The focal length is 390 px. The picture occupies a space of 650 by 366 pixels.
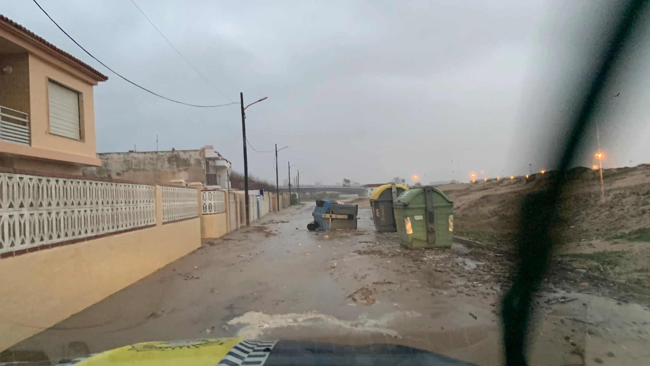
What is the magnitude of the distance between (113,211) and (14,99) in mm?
7166

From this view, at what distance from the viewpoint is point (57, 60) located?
38.8ft

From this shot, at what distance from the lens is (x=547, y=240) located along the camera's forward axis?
10328mm

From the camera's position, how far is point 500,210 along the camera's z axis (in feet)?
60.8

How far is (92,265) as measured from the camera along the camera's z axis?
233 inches

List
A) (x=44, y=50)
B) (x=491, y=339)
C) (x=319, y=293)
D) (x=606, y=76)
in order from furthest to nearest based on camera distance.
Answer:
(x=44, y=50) > (x=606, y=76) > (x=319, y=293) > (x=491, y=339)

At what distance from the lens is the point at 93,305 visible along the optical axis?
581 centimetres

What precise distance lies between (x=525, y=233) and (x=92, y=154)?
568 inches

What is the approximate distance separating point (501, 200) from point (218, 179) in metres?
27.7

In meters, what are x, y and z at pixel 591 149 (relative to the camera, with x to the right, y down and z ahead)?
(6.90, -0.87, 10.20)

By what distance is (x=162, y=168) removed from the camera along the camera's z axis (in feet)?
106

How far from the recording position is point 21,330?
4.39 meters

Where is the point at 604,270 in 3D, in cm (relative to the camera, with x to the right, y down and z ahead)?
(470, 147, 661)

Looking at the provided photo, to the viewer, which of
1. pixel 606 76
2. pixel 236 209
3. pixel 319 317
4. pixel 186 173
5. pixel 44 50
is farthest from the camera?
pixel 186 173

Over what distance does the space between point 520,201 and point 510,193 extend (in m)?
4.04

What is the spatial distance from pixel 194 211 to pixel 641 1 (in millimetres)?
12115

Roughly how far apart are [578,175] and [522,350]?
1324 cm

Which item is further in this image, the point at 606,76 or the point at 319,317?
the point at 606,76

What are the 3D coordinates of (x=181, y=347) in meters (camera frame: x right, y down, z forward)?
(-0.95, 1.08, 2.60)

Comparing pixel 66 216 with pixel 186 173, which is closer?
pixel 66 216

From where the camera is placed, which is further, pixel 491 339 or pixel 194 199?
pixel 194 199

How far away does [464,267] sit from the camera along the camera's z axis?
26.8ft

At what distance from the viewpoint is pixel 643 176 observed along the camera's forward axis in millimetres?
14969
